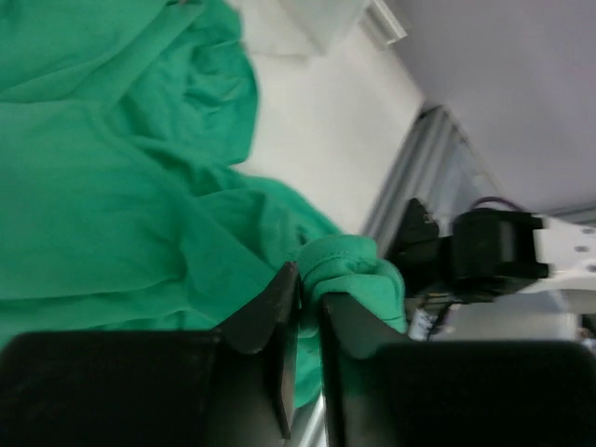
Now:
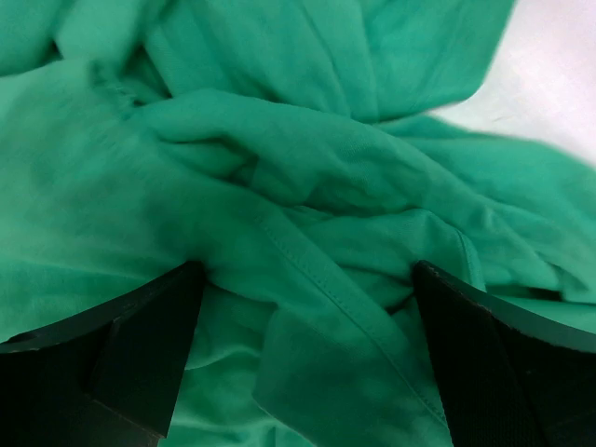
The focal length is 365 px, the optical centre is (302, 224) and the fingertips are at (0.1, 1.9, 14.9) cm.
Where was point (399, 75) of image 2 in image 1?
[216, 148]
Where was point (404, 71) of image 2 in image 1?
[218, 146]
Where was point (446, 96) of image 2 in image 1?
[235, 159]
